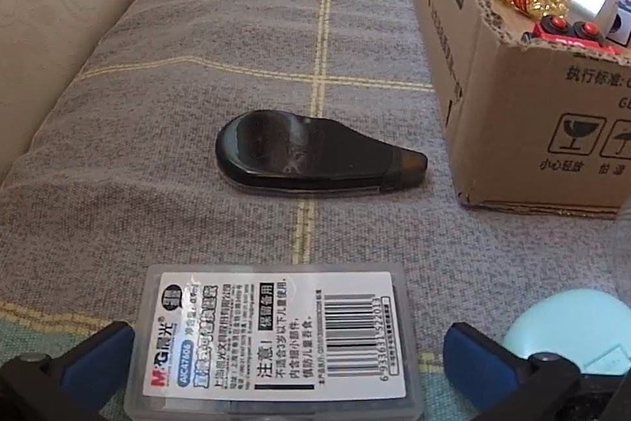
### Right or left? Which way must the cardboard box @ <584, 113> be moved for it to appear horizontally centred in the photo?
Left

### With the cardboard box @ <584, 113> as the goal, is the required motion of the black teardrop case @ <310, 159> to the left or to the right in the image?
Right

